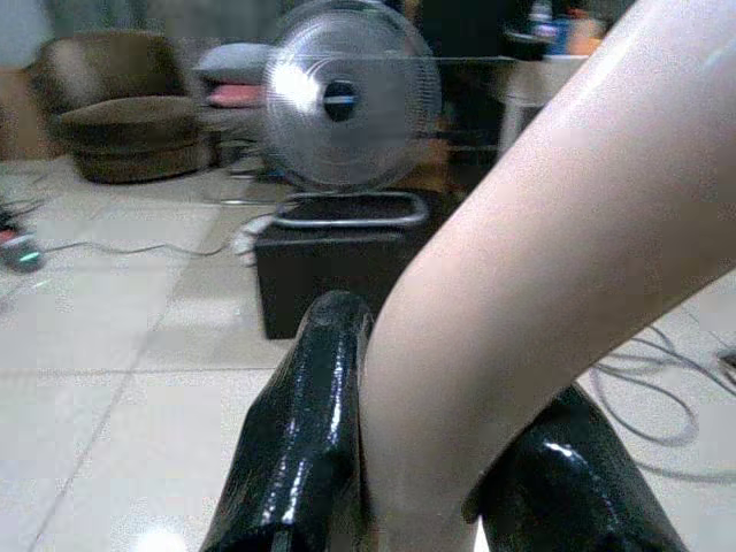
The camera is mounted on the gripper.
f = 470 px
- What distance is the point at (68, 450) from the camera at? No need to be exact.
- That's 926 mm.
- Which is the more distant of the point at (284, 212) and the point at (63, 478)?
- The point at (284, 212).
- What's the range from the camera to the point at (332, 138)? No need to be exact.
- 1039 mm or so.
- How much is the distance from the point at (284, 212) to the point at (308, 101)? No need to be exact.
- Straight line: 277 mm.
